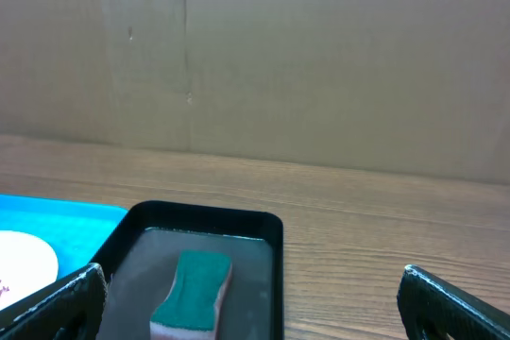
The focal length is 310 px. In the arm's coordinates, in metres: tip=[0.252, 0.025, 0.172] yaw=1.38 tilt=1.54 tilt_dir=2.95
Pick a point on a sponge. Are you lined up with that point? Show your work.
Sponge: at (184, 319)
Going straight down, the gripper lands: below the picture
Error right in the picture ≈ -0.045 m
Error up in the picture ≈ 0.100 m
Picture right, in the arm's axes = (cos(yaw), sin(yaw)) = (cos(1.38), sin(1.38)) = (0.190, 0.982)
Picture up, in the arm's axes = (-sin(yaw), cos(yaw)) = (-0.982, 0.190)
Move = error right · picture right + error up · picture up = -0.045 · (0.190, 0.982) + 0.100 · (-0.982, 0.190) = (-0.107, -0.025) m
New position = tip + move = (0.252, 0.025) + (-0.107, -0.025) = (0.145, 0.000) m
Length of the move = √((-0.107)² + (-0.025)²) = 0.110 m
Lined up (within 0.02 m)? 0.110 ≥ 0.02, so no
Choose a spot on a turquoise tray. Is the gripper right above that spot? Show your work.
Turquoise tray: at (74, 225)
Going straight down, the gripper lands: below the picture
Error right in the picture ≈ -0.219 m
Error up in the picture ≈ 0.251 m
Picture right, in the arm's axes = (cos(yaw), sin(yaw)) = (cos(1.38), sin(1.38)) = (0.190, 0.982)
Picture up, in the arm's axes = (-sin(yaw), cos(yaw)) = (-0.982, 0.190)
Move = error right · picture right + error up · picture up = -0.219 · (0.190, 0.982) + 0.251 · (-0.982, 0.190) = (-0.288, -0.167) m
New position = tip + move = (0.252, 0.025) + (-0.288, -0.167) = (-0.036, -0.142) m
Length of the move = √((-0.288)² + (-0.167)²) = 0.333 m
Lined up (within 0.02 m)? 0.333 ≥ 0.02, so no
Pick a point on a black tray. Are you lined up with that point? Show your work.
Black tray: at (163, 228)
Going straight down, the gripper lands: below the picture
Error right in the picture ≈ -0.103 m
Error up in the picture ≈ 0.254 m
Picture right, in the arm's axes = (cos(yaw), sin(yaw)) = (cos(1.38), sin(1.38)) = (0.190, 0.982)
Picture up, in the arm's axes = (-sin(yaw), cos(yaw)) = (-0.982, 0.190)
Move = error right · picture right + error up · picture up = -0.103 · (0.190, 0.982) + 0.254 · (-0.982, 0.190) = (-0.269, -0.053) m
New position = tip + move = (0.252, 0.025) + (-0.269, -0.053) = (-0.017, -0.028) m
Length of the move = √((-0.269)² + (-0.053)²) = 0.274 m
Lined up (within 0.02 m)? 0.274 ≥ 0.02, so no
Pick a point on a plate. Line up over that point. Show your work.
Plate: at (4, 261)
Going straight down, the gripper lands: below the picture
Error right in the picture ≈ -0.252 m
Error up in the picture ≈ 0.174 m
Picture right, in the arm's axes = (cos(yaw), sin(yaw)) = (cos(1.38), sin(1.38)) = (0.190, 0.982)
Picture up, in the arm's axes = (-sin(yaw), cos(yaw)) = (-0.982, 0.190)
Move = error right · picture right + error up · picture up = -0.252 · (0.190, 0.982) + 0.174 · (-0.982, 0.190) = (-0.219, -0.214) m
New position = tip + move = (0.252, 0.025) + (-0.219, -0.214) = (0.033, -0.189) m
Length of the move = √((-0.219)² + (-0.214)²) = 0.306 m
Lined up before the move (within 0.02 m)? 0.306 ≥ 0.02, so no
